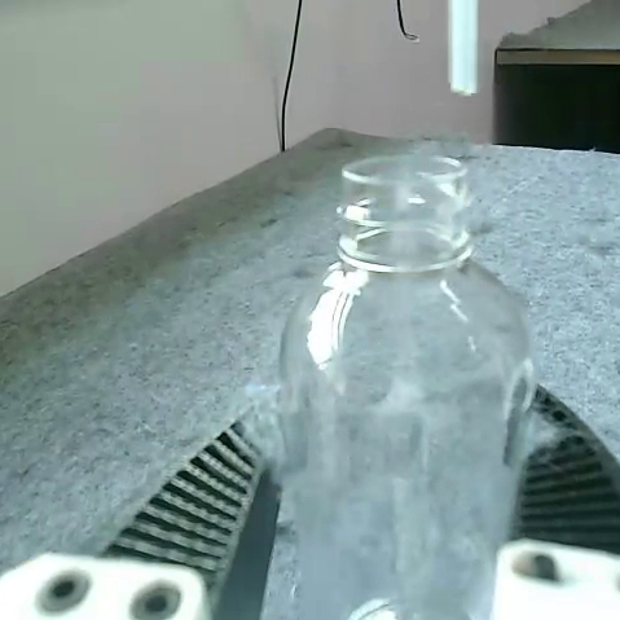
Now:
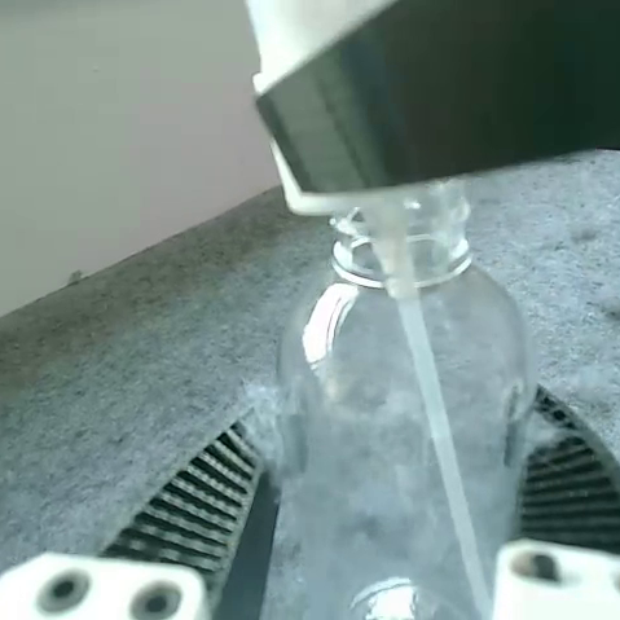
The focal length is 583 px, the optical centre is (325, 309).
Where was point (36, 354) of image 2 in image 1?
out of view
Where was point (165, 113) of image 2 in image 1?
[58, 129]
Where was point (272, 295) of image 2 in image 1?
[182, 308]
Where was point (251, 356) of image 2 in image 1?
[163, 372]
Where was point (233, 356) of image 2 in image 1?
[144, 374]
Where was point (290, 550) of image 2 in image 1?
hidden
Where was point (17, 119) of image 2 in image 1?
out of view
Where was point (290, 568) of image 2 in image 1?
hidden
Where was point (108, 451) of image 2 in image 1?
[12, 485]
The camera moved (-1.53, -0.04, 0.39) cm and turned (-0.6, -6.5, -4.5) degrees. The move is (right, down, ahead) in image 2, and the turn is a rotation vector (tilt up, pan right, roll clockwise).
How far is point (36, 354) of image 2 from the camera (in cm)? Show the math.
Match in image 1: out of view, so can't triangulate
Estimated depth ≈ 40.1 cm
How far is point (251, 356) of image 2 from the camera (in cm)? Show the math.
Match in image 1: (163, 372)
Lens distortion: small
Corrected for the turn = (163, 372) rotated by (0.6, 6.5, 4.5) degrees = (228, 354)
Shift in x = 228 - 251 = -23 px
Pixels from centre = 228 - 325 = -97 px
Depth = (focal length × move right - pixels from centre × move ahead) / shift = (583 × (-1.53) - (-97) × 0.39) / (-23) = (-891.99 - (-37.83)) / (-23) = -854.16 / (-23) = 37.1 cm
